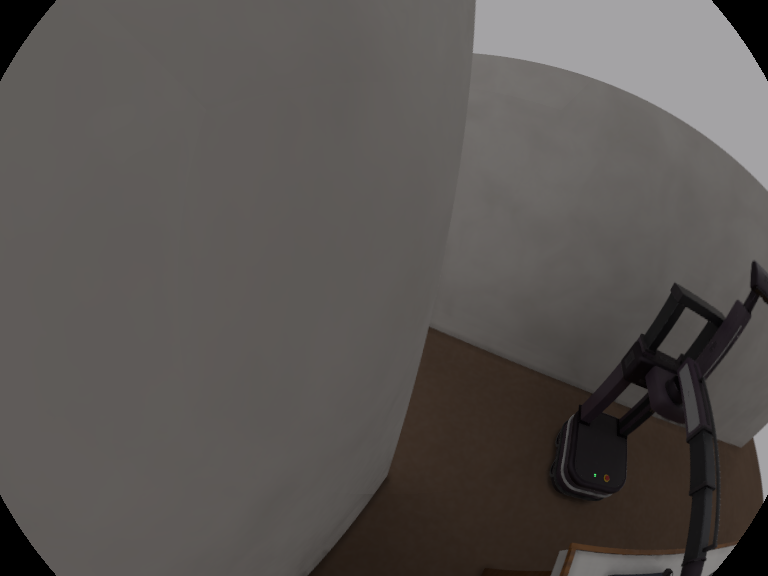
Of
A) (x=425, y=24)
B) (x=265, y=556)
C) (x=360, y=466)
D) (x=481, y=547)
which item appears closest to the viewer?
(x=425, y=24)

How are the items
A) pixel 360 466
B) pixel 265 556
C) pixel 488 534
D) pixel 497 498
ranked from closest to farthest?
pixel 265 556
pixel 360 466
pixel 488 534
pixel 497 498

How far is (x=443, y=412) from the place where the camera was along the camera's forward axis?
60.40 inches

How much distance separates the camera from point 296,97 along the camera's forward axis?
0.092 m

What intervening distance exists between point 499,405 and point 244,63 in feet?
6.377

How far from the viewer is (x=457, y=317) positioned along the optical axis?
1995mm

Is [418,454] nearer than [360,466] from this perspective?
No

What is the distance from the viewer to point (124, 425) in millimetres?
62

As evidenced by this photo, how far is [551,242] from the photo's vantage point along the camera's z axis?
1346mm

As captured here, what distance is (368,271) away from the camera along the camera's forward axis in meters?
0.213

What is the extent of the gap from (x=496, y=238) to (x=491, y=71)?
3.402 ft

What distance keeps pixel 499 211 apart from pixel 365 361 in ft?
4.842

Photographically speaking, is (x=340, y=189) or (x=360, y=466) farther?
(x=360, y=466)

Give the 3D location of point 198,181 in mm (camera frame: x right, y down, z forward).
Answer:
(-67, -39, 73)

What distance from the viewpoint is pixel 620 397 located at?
142.1cm

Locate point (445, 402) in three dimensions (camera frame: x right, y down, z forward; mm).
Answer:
(407, 758, 1597)

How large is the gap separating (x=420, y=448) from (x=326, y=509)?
3.609 feet

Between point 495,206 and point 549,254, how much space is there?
450 mm

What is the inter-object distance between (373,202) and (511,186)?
1.471m

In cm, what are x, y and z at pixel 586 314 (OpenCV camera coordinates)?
(135.4, 17.7, 138.9)

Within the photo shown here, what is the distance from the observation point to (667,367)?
27.22 inches

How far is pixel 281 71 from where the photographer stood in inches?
3.10

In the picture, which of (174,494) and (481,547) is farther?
(481,547)
